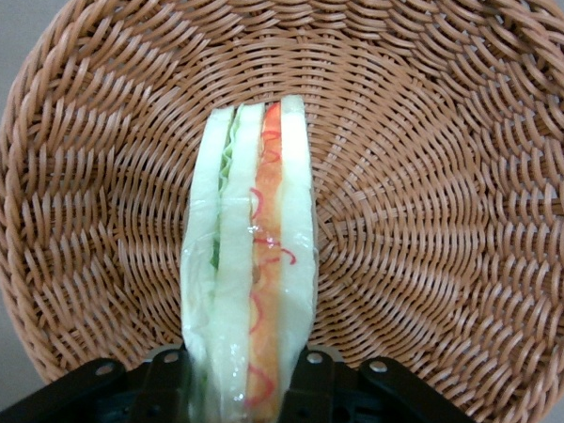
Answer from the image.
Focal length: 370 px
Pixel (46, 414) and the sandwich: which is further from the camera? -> the sandwich
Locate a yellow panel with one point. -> not visible
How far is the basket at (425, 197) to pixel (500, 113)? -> 0.055m
